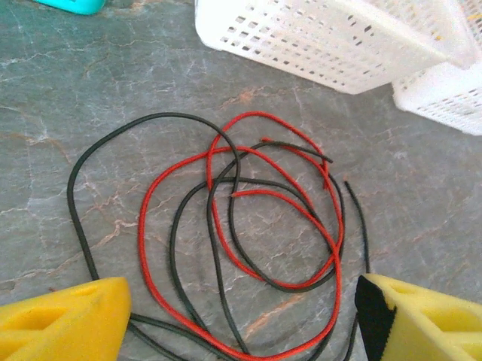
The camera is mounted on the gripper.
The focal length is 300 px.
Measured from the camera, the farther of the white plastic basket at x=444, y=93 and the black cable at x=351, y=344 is the white plastic basket.
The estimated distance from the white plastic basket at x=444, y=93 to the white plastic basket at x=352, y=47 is 16.2 cm.
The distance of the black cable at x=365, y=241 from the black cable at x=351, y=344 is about 8.6 cm.
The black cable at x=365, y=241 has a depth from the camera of 26.1 cm.
